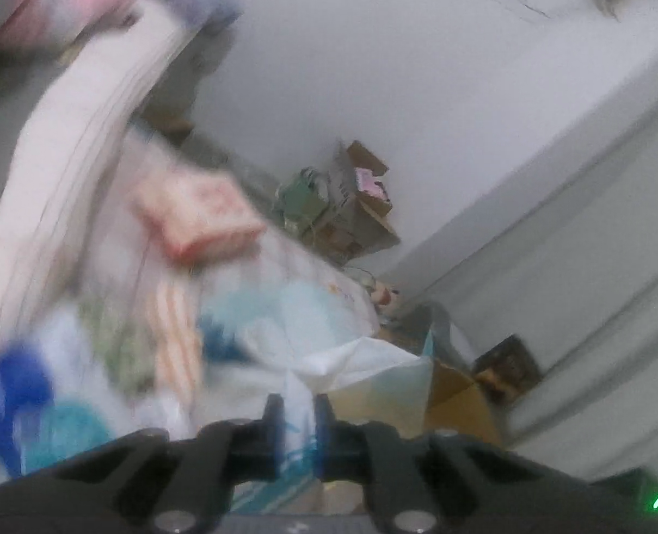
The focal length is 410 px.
Prompt: Farther one, the spot at pixel (327, 230) or the spot at pixel (33, 122)?
Response: The spot at pixel (327, 230).

Prompt: Is the spot at pixel (299, 329) in excess of 30 inches from the lens? Return a boolean.
Response: False

Prompt: In terms of distance to the camera, which is greater: the spot at pixel (467, 290) or the spot at pixel (173, 24)?
Response: The spot at pixel (467, 290).

Prompt: How far does the camera sit from the spot at pixel (173, 259)?
Response: 17.9 inches.

Prompt: Looking at this photo, what's the depth of the spot at pixel (631, 331)?
Response: 50.3 inches.

Prompt: What distance is there between the spot at pixel (327, 230) and the spot at pixel (631, 331)?
Response: 57.8 inches.

